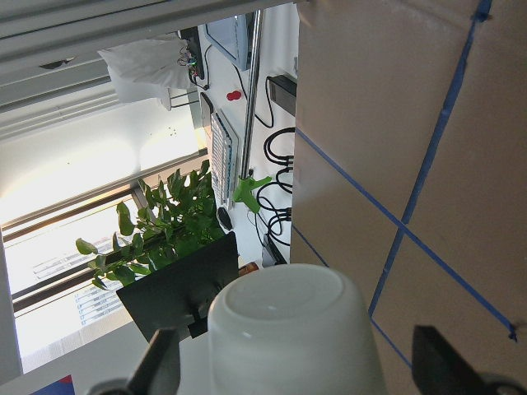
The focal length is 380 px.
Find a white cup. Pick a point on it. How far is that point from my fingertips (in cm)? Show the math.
Where the fingertips would meet: at (293, 335), depth ≈ 16.0 cm
White cup: at (290, 329), depth ≈ 12.9 cm
Ahead = object depth - fingertip depth = 12.9 - 16.0 = -3.1 cm
Right of the fingertips ≈ -0.3 cm
Down from the fingertips ≈ -1.3 cm
Distance = sqrt(ahead^2 + right^2 + down^2) = sqrt((-3.1)^2 + (-0.3)^2 + (-1.3)^2) = 3.4 cm
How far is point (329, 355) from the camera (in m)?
0.129
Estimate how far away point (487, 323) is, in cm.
41.3
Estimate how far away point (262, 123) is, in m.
0.902
